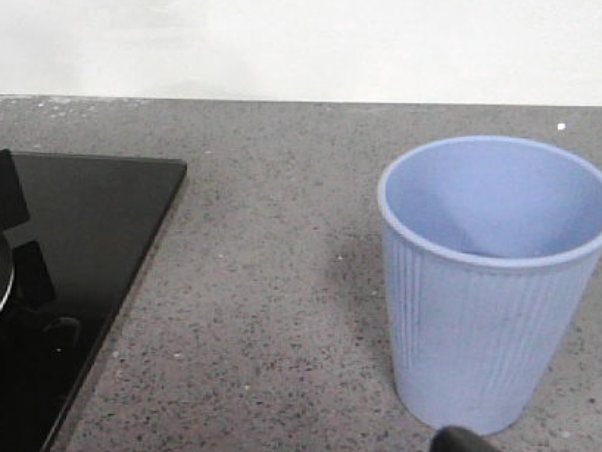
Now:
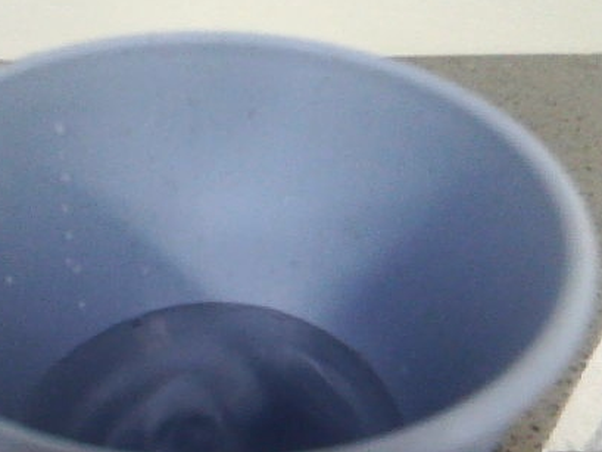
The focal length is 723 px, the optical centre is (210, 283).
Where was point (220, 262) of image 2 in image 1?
[482, 214]
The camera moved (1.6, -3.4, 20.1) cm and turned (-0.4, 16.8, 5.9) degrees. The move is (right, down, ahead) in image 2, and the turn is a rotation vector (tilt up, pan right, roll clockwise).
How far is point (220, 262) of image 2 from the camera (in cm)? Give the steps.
Same point in image 1: (482, 214)
Lens distortion: small
Without the rotation = (482, 214) rotated by (0.4, -16.8, -5.9) degrees = (251, 198)
Shift in y = 198 - 262 = -64 px
Pixels from centre = 198 - 283 = -85 px
Depth = (focal length * move down - pixels from centre * move ahead) / shift = (723 * (-3.4) - (-85) * 20.1) / (-64) = (-2458.2 - (-1708.5)) / (-64) = -749.7 / (-64) = 11.7 cm
